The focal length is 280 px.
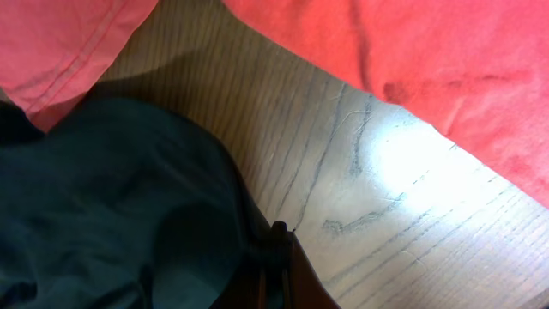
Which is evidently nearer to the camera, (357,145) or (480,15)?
(480,15)

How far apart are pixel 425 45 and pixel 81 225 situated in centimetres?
27.2

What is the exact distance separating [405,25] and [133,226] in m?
0.230

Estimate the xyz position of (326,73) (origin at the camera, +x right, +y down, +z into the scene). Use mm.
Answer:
(31, -45, 159)

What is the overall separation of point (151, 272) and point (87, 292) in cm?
7.5

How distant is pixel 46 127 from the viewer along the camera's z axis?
18.7 cm

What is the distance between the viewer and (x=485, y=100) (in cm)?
15.2

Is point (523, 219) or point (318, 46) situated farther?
point (523, 219)

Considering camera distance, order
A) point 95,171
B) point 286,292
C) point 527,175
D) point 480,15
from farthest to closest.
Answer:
point 95,171
point 527,175
point 480,15
point 286,292

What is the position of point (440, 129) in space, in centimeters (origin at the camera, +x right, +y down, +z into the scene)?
(9.9, -1.4, 16.3)

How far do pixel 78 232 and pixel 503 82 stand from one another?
0.311m

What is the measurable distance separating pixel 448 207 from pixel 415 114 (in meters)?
0.078

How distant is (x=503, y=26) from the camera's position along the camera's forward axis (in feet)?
0.444

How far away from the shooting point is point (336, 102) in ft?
0.542

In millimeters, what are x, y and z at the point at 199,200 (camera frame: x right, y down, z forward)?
(-53, 34, 202)

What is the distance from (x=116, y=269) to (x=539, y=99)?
1.064 feet

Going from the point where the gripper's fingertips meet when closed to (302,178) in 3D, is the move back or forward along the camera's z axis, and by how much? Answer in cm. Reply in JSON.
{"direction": "forward", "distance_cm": 9.6}

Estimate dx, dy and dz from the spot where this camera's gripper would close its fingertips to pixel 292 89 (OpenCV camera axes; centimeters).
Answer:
(1.3, -7.2, 7.0)

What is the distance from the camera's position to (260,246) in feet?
0.263

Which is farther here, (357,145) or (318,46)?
(357,145)

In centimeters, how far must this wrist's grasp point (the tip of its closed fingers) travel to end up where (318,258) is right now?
14.5

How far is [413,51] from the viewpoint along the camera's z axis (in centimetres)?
14.4

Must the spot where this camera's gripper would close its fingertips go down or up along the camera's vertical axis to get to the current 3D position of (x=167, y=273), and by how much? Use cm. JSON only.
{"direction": "down", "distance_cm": 6.7}

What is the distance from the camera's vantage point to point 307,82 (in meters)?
0.162

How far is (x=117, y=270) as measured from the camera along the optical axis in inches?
9.58

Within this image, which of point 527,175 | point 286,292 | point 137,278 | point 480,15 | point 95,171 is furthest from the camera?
point 137,278

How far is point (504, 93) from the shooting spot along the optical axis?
14.9cm
